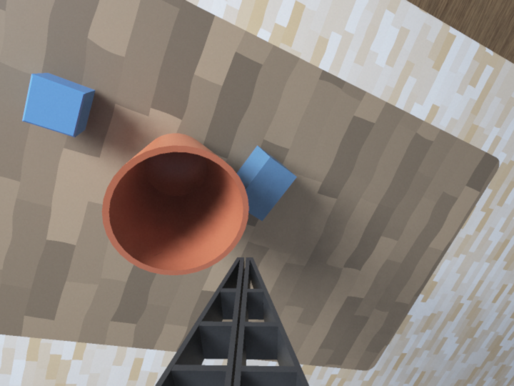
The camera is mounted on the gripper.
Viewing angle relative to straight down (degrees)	26°
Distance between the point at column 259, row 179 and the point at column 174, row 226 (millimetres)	64 mm
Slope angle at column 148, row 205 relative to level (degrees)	83°
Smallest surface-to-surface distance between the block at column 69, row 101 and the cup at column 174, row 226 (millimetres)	35 mm
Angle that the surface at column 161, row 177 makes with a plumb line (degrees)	90°
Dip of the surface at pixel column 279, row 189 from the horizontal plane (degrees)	0°
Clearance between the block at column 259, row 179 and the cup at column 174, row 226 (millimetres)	12 mm
